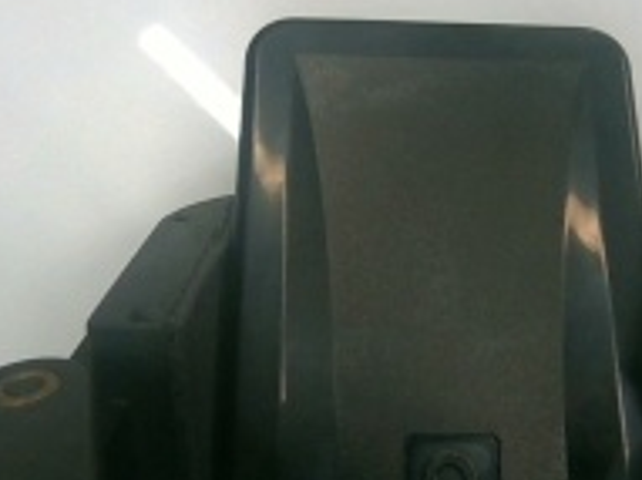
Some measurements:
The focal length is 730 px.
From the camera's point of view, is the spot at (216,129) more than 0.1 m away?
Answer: Yes
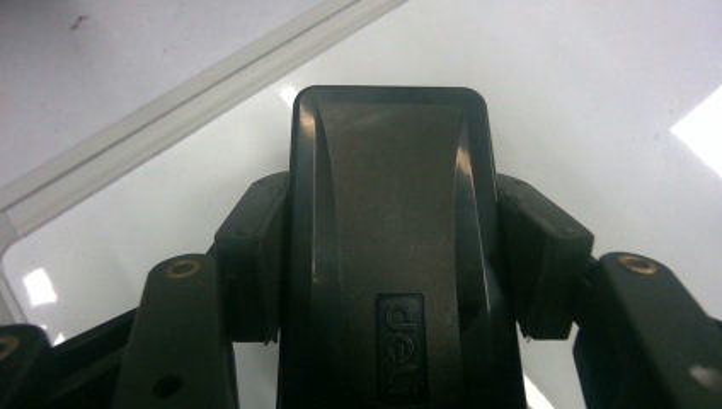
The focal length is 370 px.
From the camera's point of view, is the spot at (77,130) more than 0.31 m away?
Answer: No
